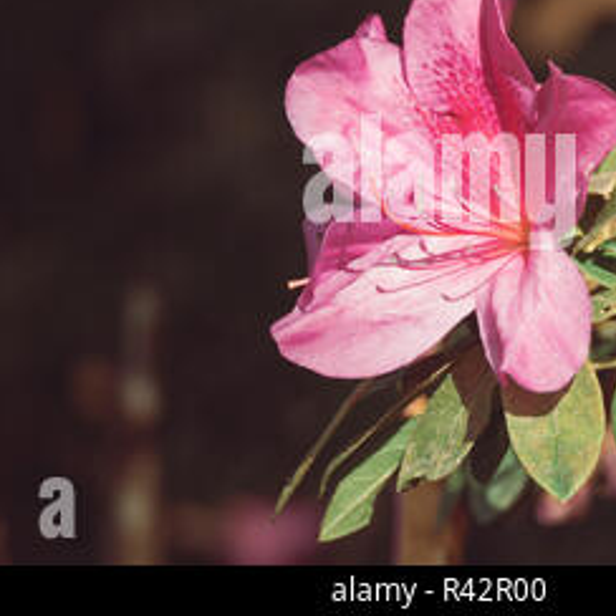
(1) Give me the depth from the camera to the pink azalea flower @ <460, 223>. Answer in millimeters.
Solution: Roughly 334mm.
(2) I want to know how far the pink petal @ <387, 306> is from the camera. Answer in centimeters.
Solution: The depth is 32.2cm.
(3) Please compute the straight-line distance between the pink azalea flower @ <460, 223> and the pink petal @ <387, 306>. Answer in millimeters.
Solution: approx 20mm
